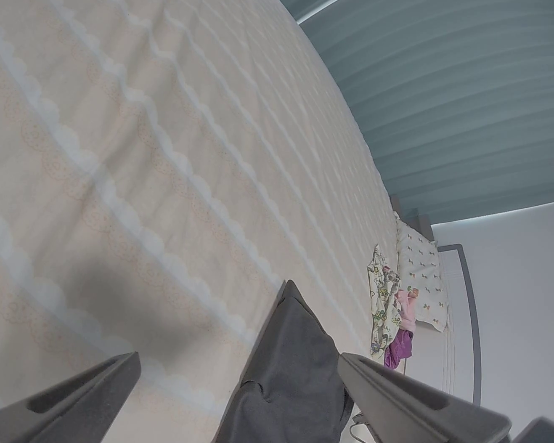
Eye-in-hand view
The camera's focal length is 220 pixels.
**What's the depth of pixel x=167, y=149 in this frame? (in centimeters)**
17.8

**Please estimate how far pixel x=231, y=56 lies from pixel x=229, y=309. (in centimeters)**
37.4

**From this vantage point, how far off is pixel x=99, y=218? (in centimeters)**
11.7

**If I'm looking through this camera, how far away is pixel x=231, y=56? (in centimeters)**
31.1

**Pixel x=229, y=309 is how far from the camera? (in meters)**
0.193

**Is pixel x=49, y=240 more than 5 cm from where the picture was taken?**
Yes

